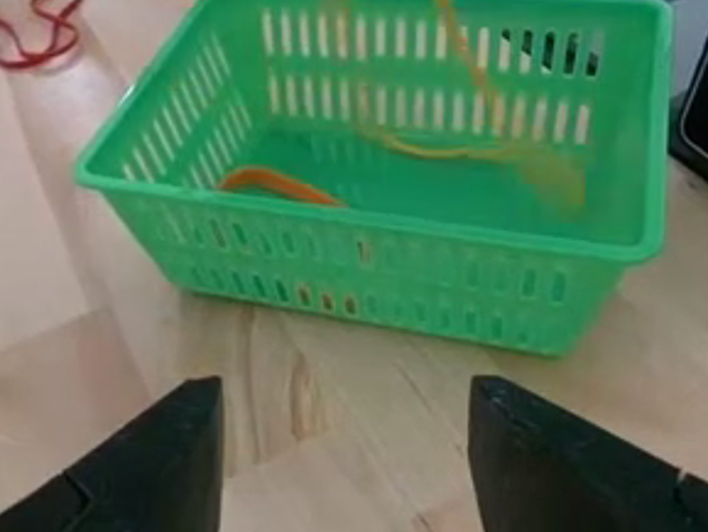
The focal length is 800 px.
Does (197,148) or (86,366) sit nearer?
(86,366)

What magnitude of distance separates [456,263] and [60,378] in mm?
128

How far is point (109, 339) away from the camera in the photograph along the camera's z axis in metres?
0.248

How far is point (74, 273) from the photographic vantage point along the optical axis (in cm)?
27.0

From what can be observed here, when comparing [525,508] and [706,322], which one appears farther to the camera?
[706,322]

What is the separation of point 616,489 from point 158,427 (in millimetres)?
47

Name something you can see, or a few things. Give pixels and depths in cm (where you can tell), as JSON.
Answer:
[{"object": "green slotted basket", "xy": [395, 251], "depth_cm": 20.3}, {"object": "yellow-orange rubber band", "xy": [471, 64]}, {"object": "orange band", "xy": [273, 187]}]

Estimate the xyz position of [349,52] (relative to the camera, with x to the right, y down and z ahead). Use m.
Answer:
(-0.002, -0.076, 0.287)

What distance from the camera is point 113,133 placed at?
228 mm

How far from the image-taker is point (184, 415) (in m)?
0.090

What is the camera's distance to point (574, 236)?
26.4 cm

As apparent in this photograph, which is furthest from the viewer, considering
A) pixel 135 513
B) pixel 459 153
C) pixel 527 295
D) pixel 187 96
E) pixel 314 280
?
pixel 459 153

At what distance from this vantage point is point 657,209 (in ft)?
0.625

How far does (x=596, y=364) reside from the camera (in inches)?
9.08

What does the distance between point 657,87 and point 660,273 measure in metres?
0.059

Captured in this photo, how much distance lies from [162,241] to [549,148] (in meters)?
0.140

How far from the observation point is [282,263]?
22.3 centimetres

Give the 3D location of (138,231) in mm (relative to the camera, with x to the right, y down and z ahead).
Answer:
(-64, -10, 229)
